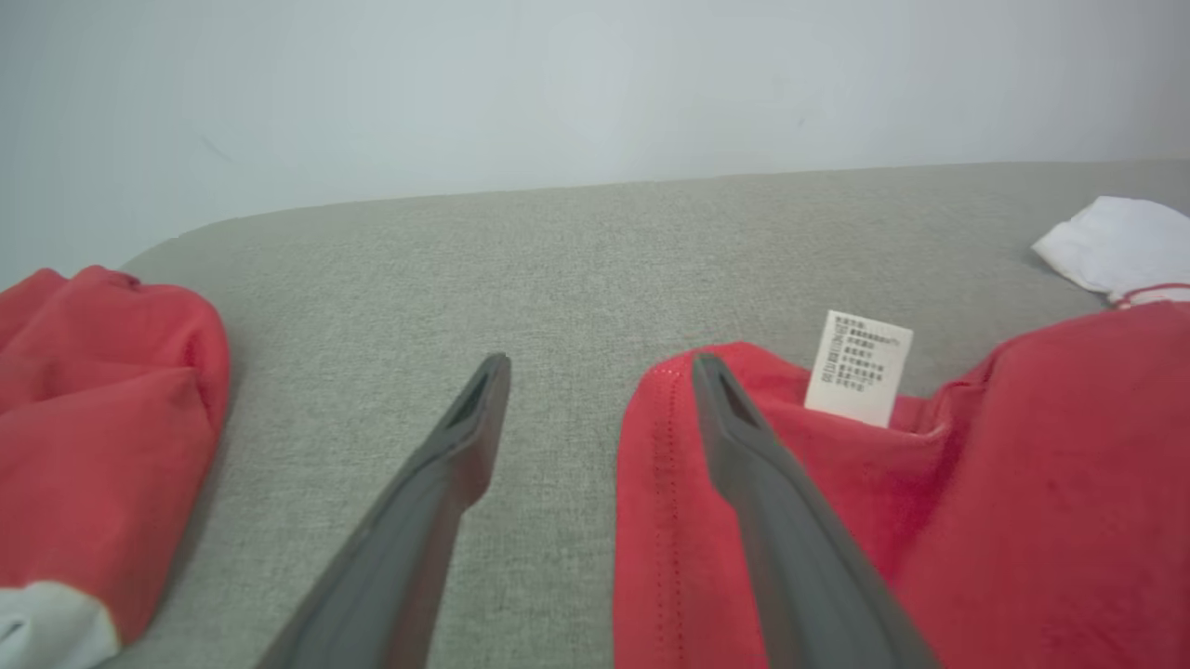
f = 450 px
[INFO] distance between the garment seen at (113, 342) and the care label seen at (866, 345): 27 cm
